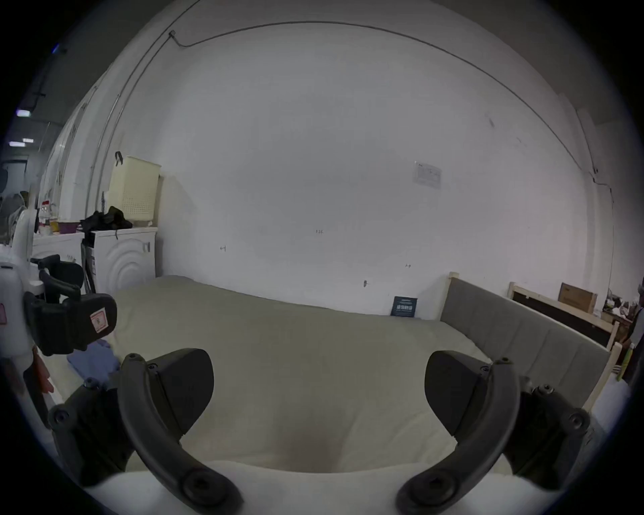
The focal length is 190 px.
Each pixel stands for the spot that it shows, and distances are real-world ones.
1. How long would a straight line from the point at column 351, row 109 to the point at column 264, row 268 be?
49.0 inches
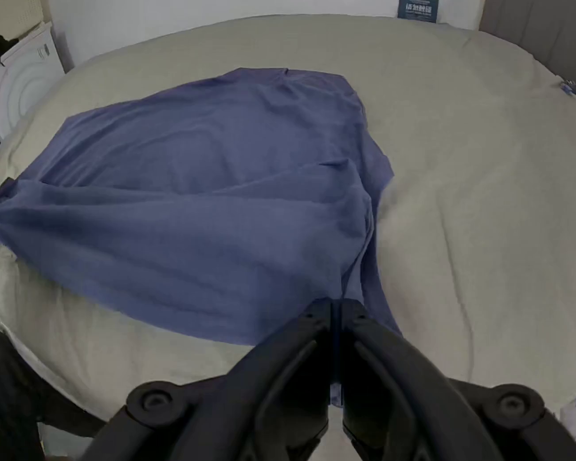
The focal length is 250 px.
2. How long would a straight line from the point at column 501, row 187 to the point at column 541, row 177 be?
3.2 inches
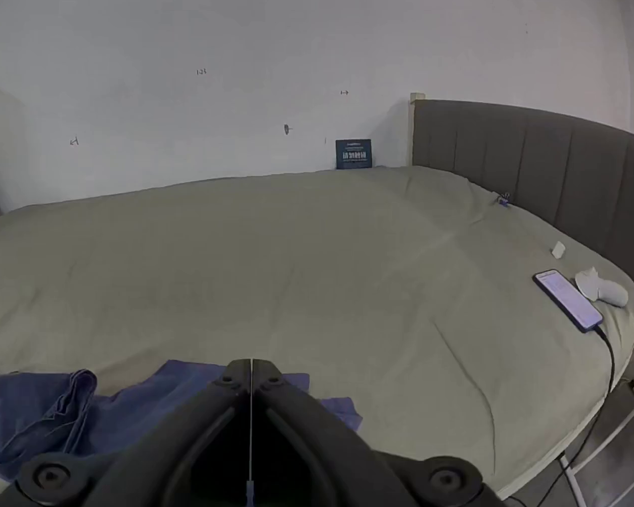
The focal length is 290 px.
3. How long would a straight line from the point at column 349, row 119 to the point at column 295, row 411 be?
51.6 inches
